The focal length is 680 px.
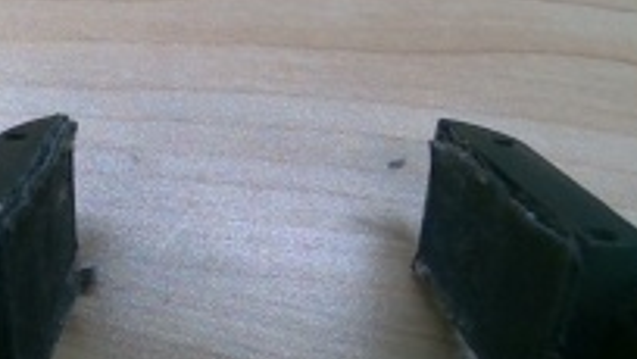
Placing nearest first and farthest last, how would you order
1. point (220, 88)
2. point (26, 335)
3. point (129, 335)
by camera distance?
point (26, 335)
point (129, 335)
point (220, 88)

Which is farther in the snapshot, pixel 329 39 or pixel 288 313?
pixel 329 39

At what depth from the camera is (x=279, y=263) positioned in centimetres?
10.9

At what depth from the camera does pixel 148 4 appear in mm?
127

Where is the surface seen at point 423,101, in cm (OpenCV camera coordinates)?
(1.8, -1.4, 12.7)

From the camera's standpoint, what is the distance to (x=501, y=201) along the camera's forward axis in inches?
3.17

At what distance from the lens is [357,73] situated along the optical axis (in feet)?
0.419

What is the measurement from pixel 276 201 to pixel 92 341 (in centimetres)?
3.7

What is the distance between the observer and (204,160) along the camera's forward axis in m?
0.114

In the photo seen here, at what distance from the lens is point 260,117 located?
0.120m

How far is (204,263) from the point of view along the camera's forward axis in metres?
0.106

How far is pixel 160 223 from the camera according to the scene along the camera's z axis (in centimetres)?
10.8

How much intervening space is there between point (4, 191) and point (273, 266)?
0.163ft

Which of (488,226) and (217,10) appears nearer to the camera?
(488,226)

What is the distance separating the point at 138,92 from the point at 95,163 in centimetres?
1.6

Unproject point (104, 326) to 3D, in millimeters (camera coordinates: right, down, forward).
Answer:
(-32, 22, 99)

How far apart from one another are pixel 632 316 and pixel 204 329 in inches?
2.22

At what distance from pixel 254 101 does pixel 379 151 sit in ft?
0.077

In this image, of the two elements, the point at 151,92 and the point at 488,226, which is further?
the point at 151,92

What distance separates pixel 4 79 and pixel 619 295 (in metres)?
0.099

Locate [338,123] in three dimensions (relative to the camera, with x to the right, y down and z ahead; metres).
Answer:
(0.003, -0.010, 0.122)

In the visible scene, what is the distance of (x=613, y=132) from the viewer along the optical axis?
0.428ft

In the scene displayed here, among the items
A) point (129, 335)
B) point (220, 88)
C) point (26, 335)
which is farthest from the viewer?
point (220, 88)
